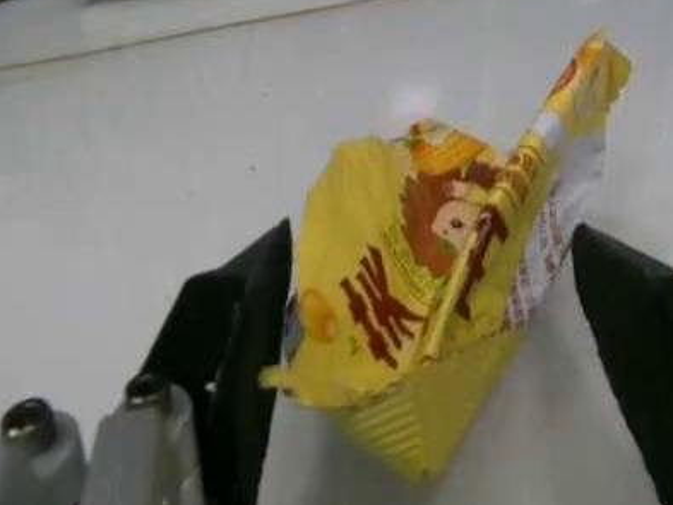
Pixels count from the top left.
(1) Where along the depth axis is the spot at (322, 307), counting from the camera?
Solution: 9.7cm
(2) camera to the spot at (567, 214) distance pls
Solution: 12.4cm
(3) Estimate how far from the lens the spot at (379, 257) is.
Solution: 10.6cm
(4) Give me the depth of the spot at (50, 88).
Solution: 32.0cm
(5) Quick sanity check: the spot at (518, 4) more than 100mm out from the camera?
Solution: yep
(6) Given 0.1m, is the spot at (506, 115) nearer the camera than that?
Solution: nope
